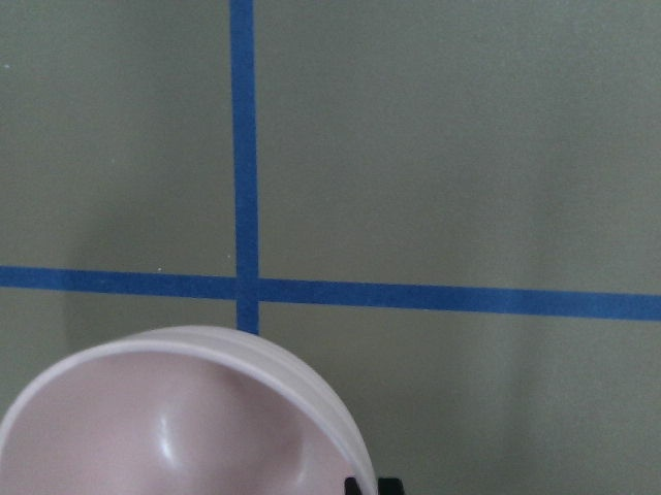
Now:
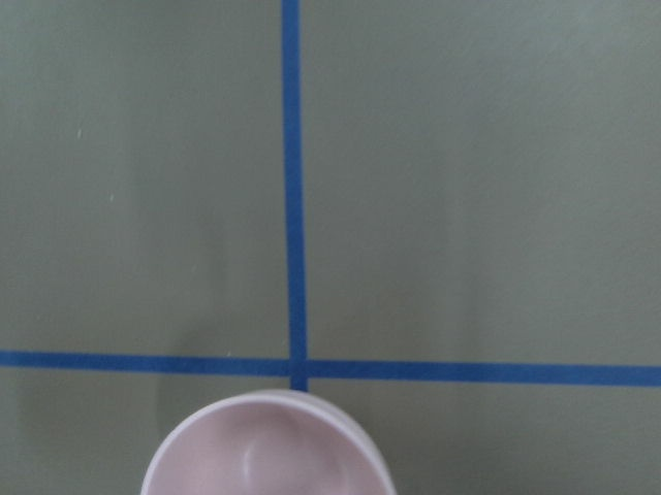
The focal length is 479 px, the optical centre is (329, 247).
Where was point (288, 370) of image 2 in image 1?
[235, 291]
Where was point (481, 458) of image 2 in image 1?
[476, 408]
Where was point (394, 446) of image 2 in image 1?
[365, 389]
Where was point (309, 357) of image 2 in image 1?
[261, 275]
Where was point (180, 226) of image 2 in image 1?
[93, 96]
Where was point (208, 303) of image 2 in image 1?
[130, 201]
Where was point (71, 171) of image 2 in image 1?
out of view
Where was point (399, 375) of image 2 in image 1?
[377, 301]
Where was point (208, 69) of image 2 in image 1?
out of view
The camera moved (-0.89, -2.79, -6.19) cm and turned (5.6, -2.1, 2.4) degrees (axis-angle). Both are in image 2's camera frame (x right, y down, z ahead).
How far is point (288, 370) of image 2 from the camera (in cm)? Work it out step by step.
Match in image 1: (235, 291)
Lens distortion: small
With the camera's turn undone = (235, 291) rotated by (-5.6, 2.1, -2.4) degrees = (255, 342)
Shift in x = 255 - 288 = -33 px
Pixels from centre = 255 - 329 = -74 px
Depth = (focal length * move right - pixels from centre * move ahead) / shift = (479 * (-0.89) - (-74) * (-6.19)) / (-33) = (-426.31 - 458.06) / (-33) = -884.37 / (-33) = 26.8 cm
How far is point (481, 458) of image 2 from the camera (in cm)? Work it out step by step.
Match in image 1: (476, 408)
Lens distortion: small
With the camera's turn undone = (476, 408) rotated by (-5.6, 2.1, -2.4) degrees = (510, 457)
Shift in x = 510 - 481 = 29 px
Pixels from centre = 510 - 329 = 181 px
Depth = (focal length * move right - pixels from centre * move ahead) / shift = (479 * (-0.89) - 181 * (-6.19)) / 29 = (-426.31 - (-1120.39)) / 29 = 694.08 / 29 = 23.9 cm
